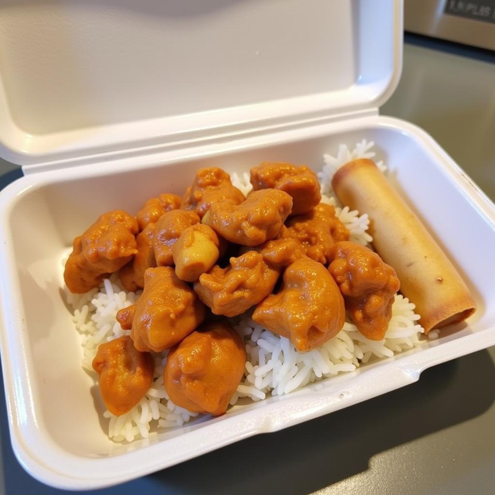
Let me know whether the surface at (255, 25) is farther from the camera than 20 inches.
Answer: No.
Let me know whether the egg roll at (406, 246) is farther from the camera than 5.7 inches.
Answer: Yes.
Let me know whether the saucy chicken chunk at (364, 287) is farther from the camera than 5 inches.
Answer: Yes.
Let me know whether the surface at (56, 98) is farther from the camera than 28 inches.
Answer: No.
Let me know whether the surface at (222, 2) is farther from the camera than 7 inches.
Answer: Yes.
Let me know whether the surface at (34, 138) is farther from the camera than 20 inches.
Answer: No.
